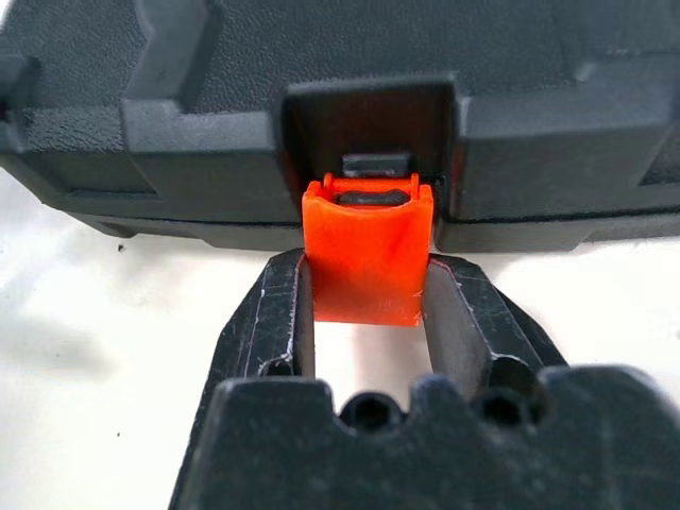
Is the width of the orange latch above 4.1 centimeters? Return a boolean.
False
